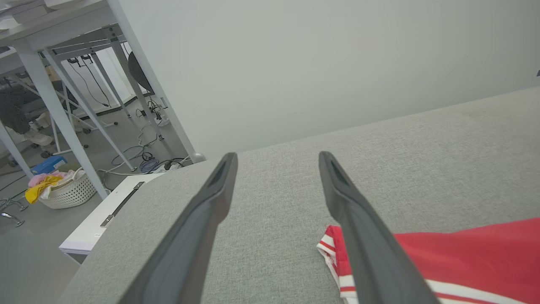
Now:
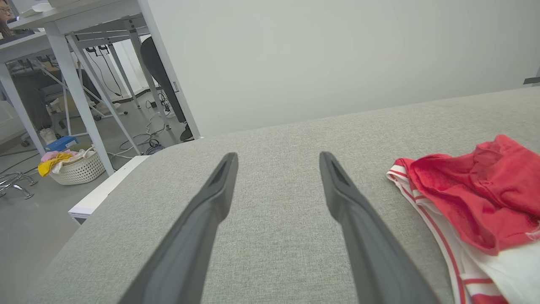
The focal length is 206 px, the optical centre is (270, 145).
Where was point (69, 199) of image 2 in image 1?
[63, 223]
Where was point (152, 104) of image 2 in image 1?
[142, 112]
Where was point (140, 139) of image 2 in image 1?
[132, 152]
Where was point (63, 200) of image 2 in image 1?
[55, 226]
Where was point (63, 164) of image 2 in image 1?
[52, 188]
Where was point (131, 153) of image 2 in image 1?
[124, 169]
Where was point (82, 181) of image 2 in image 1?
[74, 204]
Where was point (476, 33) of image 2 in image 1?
[489, 23]
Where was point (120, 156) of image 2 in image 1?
[113, 173]
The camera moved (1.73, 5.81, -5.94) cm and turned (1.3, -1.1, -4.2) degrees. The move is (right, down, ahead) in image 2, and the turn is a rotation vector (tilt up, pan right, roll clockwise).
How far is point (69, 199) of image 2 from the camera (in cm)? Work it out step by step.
In image 1: (63, 223)
Lens distortion: too large to triangulate
Estimated depth ≈ 108.6 cm
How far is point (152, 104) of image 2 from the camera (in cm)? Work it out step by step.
In image 1: (142, 112)
Lens distortion: small
With the camera's turn undone = (142, 112) rotated by (-1.3, 1.1, 4.2) degrees = (150, 108)
Shift in y = 108 − 104 = 4 px, too small to triangulate
Estimated depth ≈ 228.4 cm
